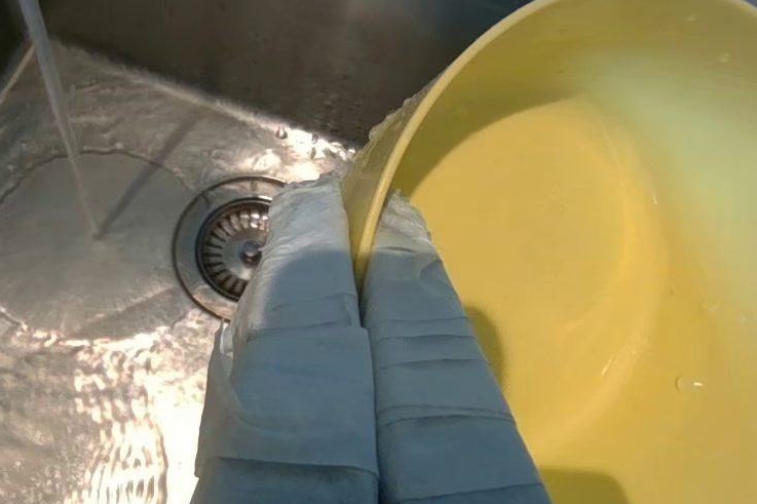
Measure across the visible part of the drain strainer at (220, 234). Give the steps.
Physical size ≈ 10.6 cm
Endpoints: (200, 304), (238, 176)
Apparent size = √((238 − 200)² + (304 − 176)²) = 134 px
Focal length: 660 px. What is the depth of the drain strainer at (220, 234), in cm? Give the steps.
Distance = focal length × physical size ÷ apparent size = 660 × 10.6 ÷ 134 = 52.2 cm
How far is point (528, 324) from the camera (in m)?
0.18
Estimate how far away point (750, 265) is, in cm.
17.7
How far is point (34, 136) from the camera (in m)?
0.53
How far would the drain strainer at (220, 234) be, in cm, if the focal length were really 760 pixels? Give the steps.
Distance = focal length × physical size ÷ apparent size = 760 × 10.6 ÷ 134 = 60.1 cm
